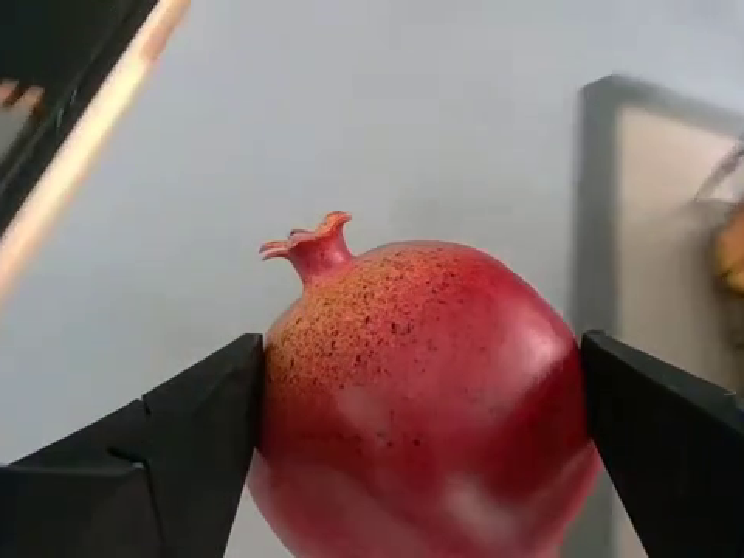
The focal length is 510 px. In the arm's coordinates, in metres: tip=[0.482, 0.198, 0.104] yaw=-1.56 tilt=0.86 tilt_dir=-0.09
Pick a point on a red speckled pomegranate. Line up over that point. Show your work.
Red speckled pomegranate: at (420, 405)
Going straight down, the gripper lands at: (432, 362)
Gap right in the image ≈ -0.006 m
Gap up in the image ≈ -0.015 m
Image right, in the arm's axes = (cos(yaw), sin(yaw)) = (cos(-1.56), sin(-1.56)) = (0.011, -1.000)
Image up, in the arm's axes = (-sin(yaw), cos(yaw)) = (1.000, 0.011)
Move = gap right · image right + gap up · image up = -0.006 · (0.011, -1.000) + (-0.015) · (1.000, 0.011) = (-0.015, 0.006) m
New position = tip + move = (0.482, 0.198) + (-0.015, 0.006) = (0.467, 0.204) m
Length of the move = √((-0.015)² + 0.006²) = 0.016 m
Already lined up (within 0.02 m)? 0.016 < 0.02, so yes
